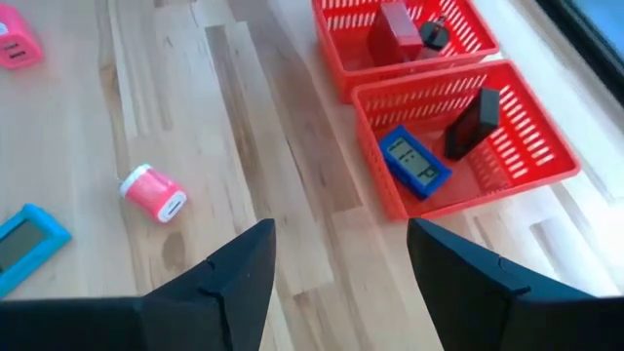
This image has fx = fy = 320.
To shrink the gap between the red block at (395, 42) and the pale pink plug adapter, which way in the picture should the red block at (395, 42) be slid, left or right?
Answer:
left
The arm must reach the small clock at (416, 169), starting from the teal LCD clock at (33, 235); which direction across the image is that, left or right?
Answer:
right
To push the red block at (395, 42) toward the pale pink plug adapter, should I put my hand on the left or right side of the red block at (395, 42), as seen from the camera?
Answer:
right
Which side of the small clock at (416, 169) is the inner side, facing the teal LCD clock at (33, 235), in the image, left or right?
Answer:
left
